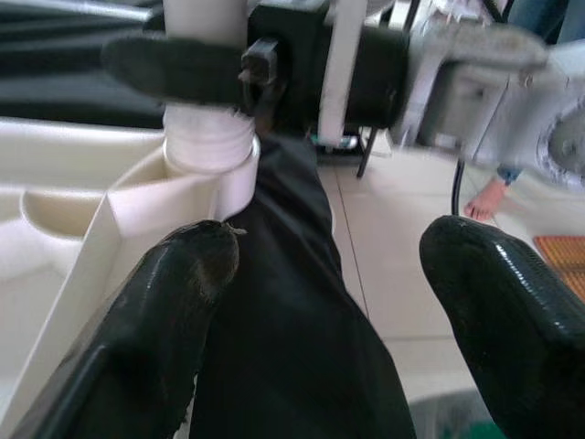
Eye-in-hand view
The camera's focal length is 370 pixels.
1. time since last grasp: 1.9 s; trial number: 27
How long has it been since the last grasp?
It has been 1.9 seconds since the last grasp.
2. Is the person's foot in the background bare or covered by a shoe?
Bare
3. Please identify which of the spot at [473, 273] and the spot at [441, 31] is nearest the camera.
the spot at [473, 273]
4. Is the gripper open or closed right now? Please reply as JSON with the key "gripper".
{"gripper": "open"}
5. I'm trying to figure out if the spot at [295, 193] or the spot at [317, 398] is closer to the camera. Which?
the spot at [317, 398]
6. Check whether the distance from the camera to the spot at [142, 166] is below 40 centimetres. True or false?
true
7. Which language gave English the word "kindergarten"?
German
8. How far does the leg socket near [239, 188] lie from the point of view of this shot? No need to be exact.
25 centimetres
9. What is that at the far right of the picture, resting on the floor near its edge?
It looks like an orange-brown mat with a woven or ridged texture.
